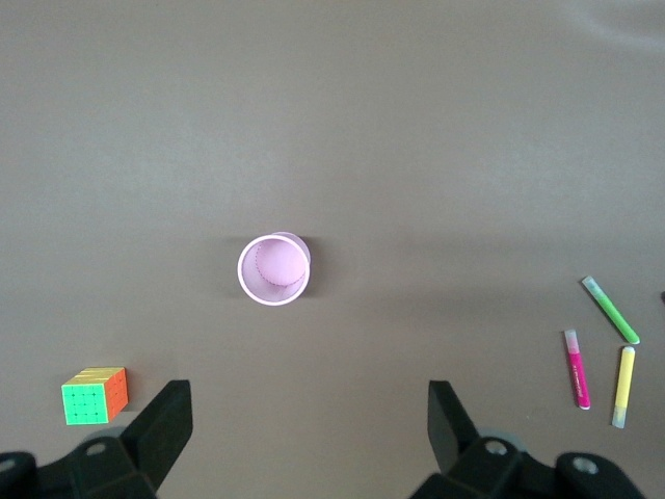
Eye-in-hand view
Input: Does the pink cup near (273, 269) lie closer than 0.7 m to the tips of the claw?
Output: Yes
